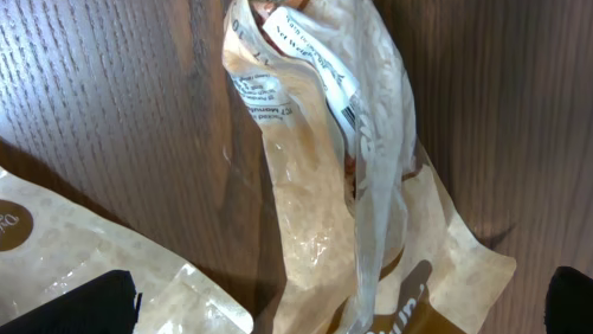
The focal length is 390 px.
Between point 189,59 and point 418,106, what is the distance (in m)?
0.103

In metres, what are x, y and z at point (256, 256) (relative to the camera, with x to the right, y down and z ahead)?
(-0.019, 0.044, 0.192)

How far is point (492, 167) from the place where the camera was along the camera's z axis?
197 mm

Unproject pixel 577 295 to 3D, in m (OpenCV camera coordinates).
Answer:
(0.058, 0.027, 0.077)

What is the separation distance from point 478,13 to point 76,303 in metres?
0.181

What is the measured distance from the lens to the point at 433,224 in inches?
6.79

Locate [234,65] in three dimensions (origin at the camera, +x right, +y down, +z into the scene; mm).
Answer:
(-21, -35, 132)

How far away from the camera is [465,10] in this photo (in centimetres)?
16.5

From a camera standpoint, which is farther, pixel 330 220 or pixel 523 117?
pixel 523 117

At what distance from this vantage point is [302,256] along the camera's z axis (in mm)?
176

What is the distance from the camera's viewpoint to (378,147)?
11.4 centimetres

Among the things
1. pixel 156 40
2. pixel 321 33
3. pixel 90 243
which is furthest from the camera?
pixel 90 243

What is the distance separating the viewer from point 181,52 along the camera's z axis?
0.501 ft

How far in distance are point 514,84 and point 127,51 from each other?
0.175m

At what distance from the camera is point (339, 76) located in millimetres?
102

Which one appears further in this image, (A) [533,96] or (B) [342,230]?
(A) [533,96]

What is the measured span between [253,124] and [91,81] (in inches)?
2.54

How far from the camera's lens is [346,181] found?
11.9cm

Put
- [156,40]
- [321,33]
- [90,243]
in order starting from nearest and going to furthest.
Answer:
[321,33] < [156,40] < [90,243]

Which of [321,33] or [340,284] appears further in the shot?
[340,284]

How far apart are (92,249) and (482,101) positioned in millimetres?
192

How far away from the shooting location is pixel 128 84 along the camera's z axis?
154 mm

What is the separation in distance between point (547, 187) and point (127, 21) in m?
0.225
